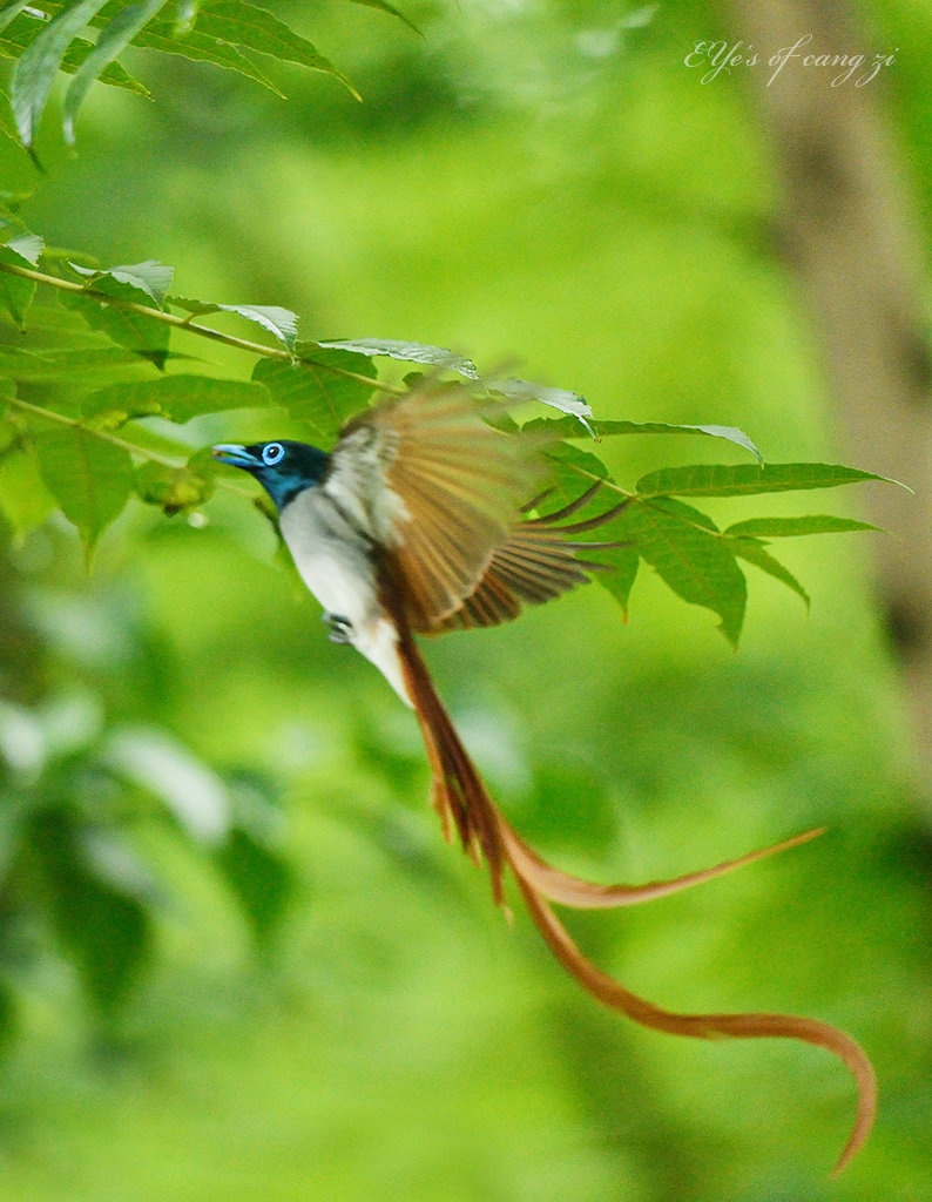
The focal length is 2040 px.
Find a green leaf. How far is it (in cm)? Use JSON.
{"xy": [748, 480], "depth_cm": 62.7}
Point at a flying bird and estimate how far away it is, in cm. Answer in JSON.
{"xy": [478, 565], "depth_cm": 54.7}
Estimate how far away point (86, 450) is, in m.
0.716
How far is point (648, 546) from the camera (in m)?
0.652
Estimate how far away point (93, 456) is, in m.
0.718
